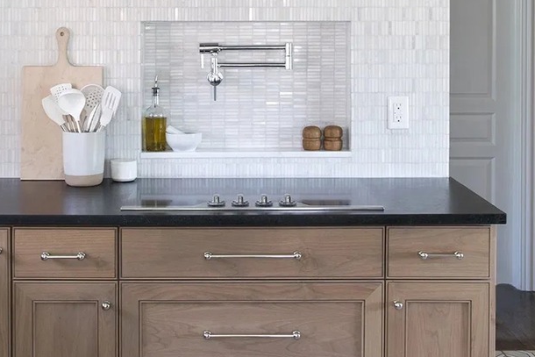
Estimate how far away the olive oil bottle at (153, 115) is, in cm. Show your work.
Opposite edges: (155, 77), (155, 152)
True size ≈ 28.1 cm
Apparent size = 152 - 77 = 75 px
Focal length ≈ 820 px
Depth = focal length * true size / apparent size = 820 * 28.1 / 75 = 307.2 cm
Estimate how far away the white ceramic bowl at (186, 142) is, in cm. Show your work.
Opposite edges: (166, 141), (201, 142)
True size ≈ 12.9 cm
Apparent size = sqrt((201 - 166)^2 + (142 - 141)^2) = 35 px
Depth = focal length * true size / apparent size = 820 * 12.9 / 35 = 302.2 cm
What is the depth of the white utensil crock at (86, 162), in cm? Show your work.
Opposite edges: (82, 132), (82, 187)
True size ≈ 18.8 cm
Apparent size = 187 - 132 = 55 px
Depth = focal length * true size / apparent size = 820 * 18.8 / 55 = 280.3 cm
